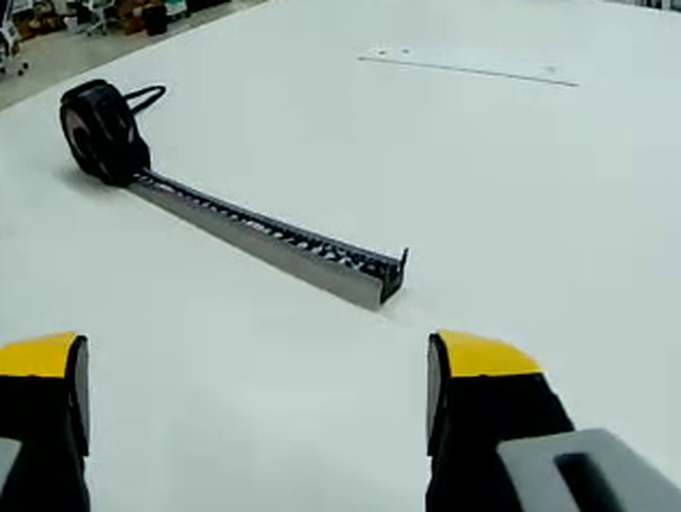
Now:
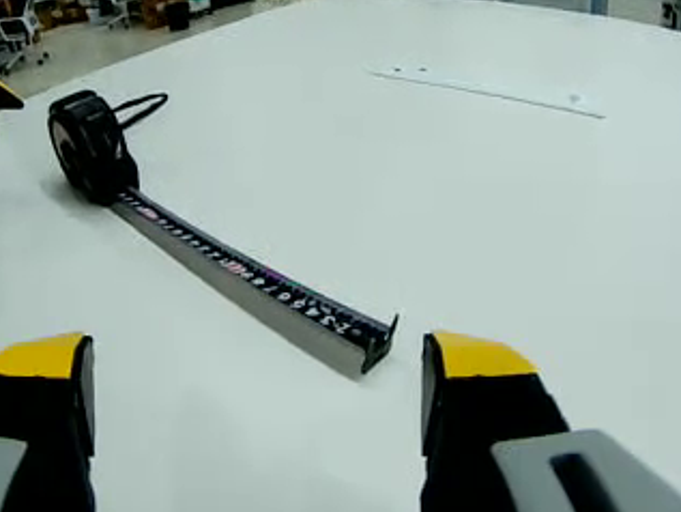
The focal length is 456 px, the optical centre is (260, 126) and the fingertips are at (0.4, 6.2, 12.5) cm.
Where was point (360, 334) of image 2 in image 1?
[374, 268]
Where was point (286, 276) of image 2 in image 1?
[300, 232]
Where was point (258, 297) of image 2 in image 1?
[278, 252]
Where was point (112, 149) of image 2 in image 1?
[126, 133]
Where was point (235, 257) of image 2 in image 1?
[253, 217]
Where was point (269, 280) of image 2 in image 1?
[289, 234]
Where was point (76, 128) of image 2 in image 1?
[90, 113]
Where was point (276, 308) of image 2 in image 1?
[294, 257]
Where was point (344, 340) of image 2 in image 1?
[360, 275]
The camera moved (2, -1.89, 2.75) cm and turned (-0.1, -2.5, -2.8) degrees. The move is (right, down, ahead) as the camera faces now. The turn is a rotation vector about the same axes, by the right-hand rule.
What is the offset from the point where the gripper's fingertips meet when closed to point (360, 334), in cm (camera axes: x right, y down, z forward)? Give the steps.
Match in image 1: (374, 268)
Lens distortion: too large to triangulate
Depth by eye: about 19.4 cm
Right of the camera: about 4.7 cm
Down from the camera: about 9.7 cm
From the fingertips = (right, down, depth) - fingertips = (4.7, 9.7, 19.4) - (0.4, 6.2, 12.5) = (4.3, 3.5, 6.9) cm
Is that point where the fingertips would close? no
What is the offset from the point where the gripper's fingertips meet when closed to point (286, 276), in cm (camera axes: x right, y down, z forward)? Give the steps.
Match in image 1: (300, 232)
Lens distortion: too large to triangulate
Depth by eye: about 25.8 cm
Right of the camera: about 1.6 cm
Down from the camera: about 8.8 cm
From the fingertips = (right, down, depth) - fingertips = (1.6, 8.8, 25.8) - (0.4, 6.2, 12.5) = (1.2, 2.6, 13.3) cm
Is that point where the fingertips would close? no
